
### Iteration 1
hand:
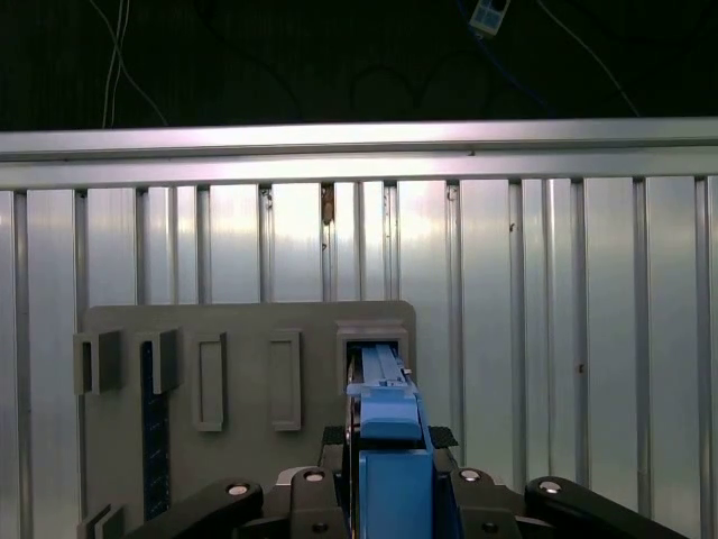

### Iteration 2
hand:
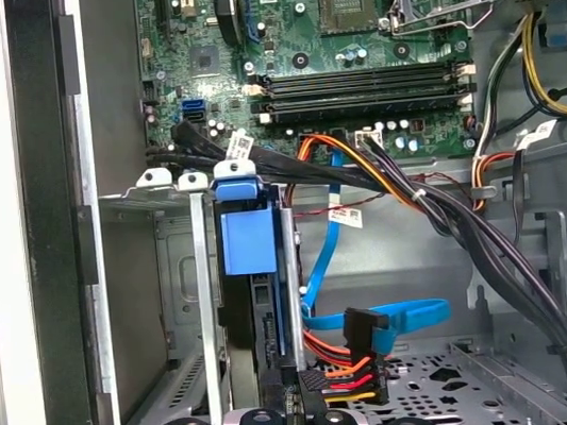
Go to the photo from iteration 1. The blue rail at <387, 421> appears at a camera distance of 130 mm.
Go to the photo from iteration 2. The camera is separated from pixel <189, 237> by 328 mm.
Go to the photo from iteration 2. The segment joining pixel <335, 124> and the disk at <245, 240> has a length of 165 mm.
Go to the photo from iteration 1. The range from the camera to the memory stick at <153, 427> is 259 mm.
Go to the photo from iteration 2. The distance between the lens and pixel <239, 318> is 180 mm.
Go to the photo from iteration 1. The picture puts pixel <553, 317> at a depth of 287 mm.
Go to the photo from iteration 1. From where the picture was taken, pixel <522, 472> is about 286 mm away.
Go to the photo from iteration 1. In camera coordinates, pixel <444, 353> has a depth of 285 mm.
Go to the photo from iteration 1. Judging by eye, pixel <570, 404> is 286 mm from the camera.
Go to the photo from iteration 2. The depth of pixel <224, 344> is 180 mm.
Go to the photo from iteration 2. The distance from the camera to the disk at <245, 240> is 176 mm.
